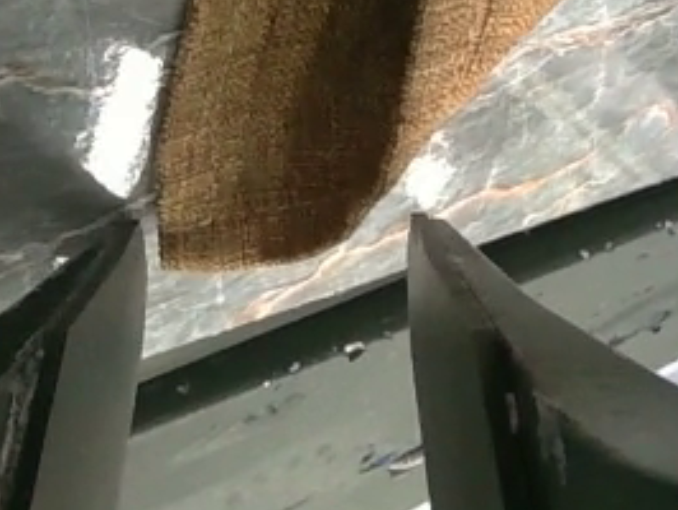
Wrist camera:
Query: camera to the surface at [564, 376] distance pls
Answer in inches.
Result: The camera sees the surface at [564, 376] at a depth of 3.6 inches.
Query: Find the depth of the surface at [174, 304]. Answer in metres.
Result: The camera sees the surface at [174, 304] at a depth of 0.172 metres.
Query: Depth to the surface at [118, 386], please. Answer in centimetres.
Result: The surface at [118, 386] appears at a camera distance of 13.2 centimetres.
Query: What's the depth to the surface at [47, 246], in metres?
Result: The distance between the lens and the surface at [47, 246] is 0.139 metres.
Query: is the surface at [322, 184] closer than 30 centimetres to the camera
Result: Yes
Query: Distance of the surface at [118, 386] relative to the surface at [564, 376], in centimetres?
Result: The 3D distance between the surface at [564, 376] and the surface at [118, 386] comes to 6.3 centimetres.
